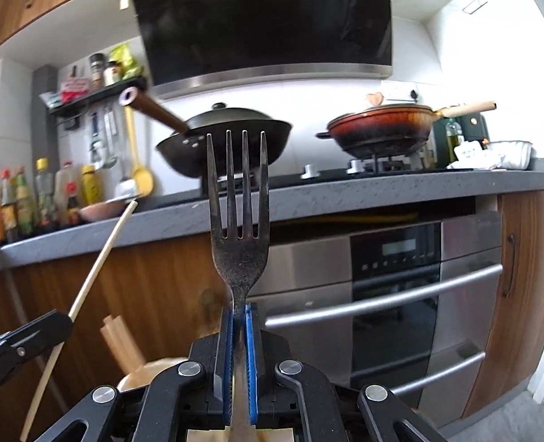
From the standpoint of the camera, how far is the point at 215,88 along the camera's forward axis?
92.5 cm

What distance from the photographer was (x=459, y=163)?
0.64m

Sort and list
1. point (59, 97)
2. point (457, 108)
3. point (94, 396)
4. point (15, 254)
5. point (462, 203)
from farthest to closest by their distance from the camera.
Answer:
point (59, 97) > point (457, 108) > point (462, 203) > point (15, 254) > point (94, 396)

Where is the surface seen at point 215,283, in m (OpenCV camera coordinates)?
(-0.087, 0.097, 0.418)

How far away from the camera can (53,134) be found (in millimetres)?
829

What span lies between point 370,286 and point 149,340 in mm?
394

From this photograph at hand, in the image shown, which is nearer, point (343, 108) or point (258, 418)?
point (258, 418)

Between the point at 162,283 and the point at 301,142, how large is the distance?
73.2cm

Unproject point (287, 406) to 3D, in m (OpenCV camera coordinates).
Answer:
(0.006, 0.050, 0.063)

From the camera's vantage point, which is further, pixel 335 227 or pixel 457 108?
pixel 457 108

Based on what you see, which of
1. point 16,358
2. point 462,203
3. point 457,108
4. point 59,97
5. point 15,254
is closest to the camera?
point 16,358

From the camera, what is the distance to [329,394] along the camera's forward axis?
6.4 cm

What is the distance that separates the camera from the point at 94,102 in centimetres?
82.1

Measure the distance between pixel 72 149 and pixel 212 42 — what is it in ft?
2.25

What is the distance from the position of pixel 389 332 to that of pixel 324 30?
0.94 meters

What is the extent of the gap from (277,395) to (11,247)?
569 mm

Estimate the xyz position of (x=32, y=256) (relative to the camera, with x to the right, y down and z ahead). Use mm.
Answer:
(-429, 54, 357)

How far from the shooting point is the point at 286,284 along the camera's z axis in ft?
1.40

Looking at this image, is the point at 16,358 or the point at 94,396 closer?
the point at 94,396

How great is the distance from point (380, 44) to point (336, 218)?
0.79 metres

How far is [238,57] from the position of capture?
0.83 meters

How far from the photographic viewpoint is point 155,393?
0.196 feet

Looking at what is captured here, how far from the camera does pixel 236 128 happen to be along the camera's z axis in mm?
565
